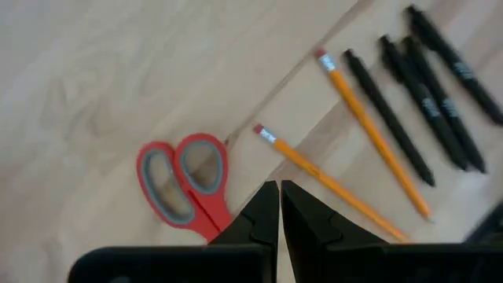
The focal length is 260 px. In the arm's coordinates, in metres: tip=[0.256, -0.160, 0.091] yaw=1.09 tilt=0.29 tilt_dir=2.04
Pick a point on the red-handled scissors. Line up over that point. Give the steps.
Red-handled scissors: pixel (185, 185)
Where the gripper would land: (245, 153)
Error right in the image ≈ -0.048 m
Error up in the image ≈ -0.021 m
Image right, in the arm's axes = (cos(yaw), sin(yaw)) = (cos(1.09), sin(1.09)) = (0.462, 0.887)
Image up, in the arm's axes = (-sin(yaw), cos(yaw)) = (-0.887, 0.462)
Move = error right × image right + error up × image up = -0.048 × (0.462, 0.887) + (-0.021) × (-0.887, 0.462) = (-0.004, -0.052) m
Target = tip + move = (0.256, -0.160) + (-0.004, -0.052) = (0.252, -0.212) m
Length of the move = √((-0.004)² + (-0.052)²) = 0.052 m
Lined up to begin with (within 0.02 m)? 0.052 ≥ 0.02, so no
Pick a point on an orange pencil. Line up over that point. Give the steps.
Orange pencil: pixel (327, 179)
Where the gripper would land: (245, 153)
Error right in the image ≈ 0.069 m
Error up in the image ≈ -0.023 m
Image right, in the arm's axes = (cos(yaw), sin(yaw)) = (cos(1.09), sin(1.09)) = (0.462, 0.887)
Image up, in the arm's axes = (-sin(yaw), cos(yaw)) = (-0.887, 0.462)
Move = error right × image right + error up × image up = 0.069 × (0.462, 0.887) + (-0.023) × (-0.887, 0.462) = (0.052, 0.051) m
Target = tip + move = (0.256, -0.160) + (0.052, 0.051) = (0.308, -0.109) m
Length of the move = √(0.052² + 0.051²) = 0.073 m
Lined up to begin with (within 0.02 m)? 0.073 ≥ 0.02, so no
